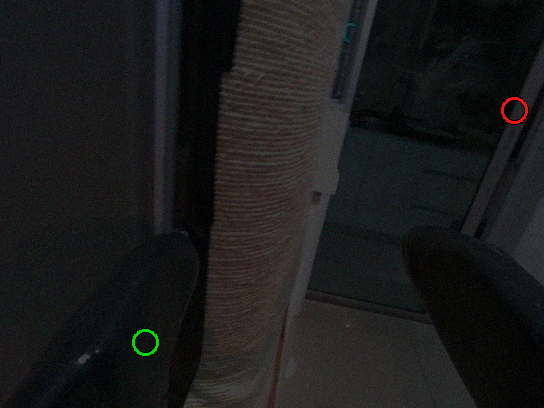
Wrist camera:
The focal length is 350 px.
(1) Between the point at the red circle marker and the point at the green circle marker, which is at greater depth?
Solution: Of the point at the red circle marker and the point at the green circle marker, the one sitting further away is the point at the red circle marker.
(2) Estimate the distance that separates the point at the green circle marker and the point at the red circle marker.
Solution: The 3D distance between the point at the green circle marker and the point at the red circle marker comes to 1.276 m.
